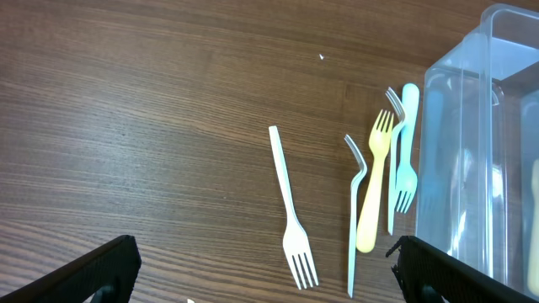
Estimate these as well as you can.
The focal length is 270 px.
(1) To pan the camera from the beige fork at (381, 133) toward the white fork at (296, 247), which way should it not turn, left or right?
Solution: right
(2) Viewed from the camera, which direction does the beige fork at (381, 133) move if it trades places with the white fork at (296, 247): right or left?
Solution: left
(3) With image rows numbered from the top starting at zero, is the row number of the white fork at (296, 247) larger than that of the beige fork at (381, 133)?
Solution: yes
